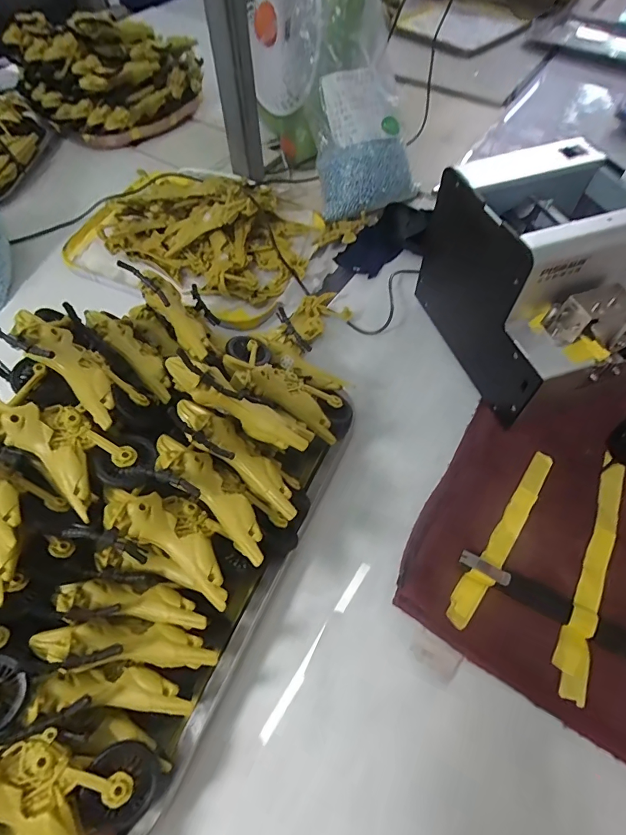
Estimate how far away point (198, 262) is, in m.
0.47
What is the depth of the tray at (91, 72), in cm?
63.3
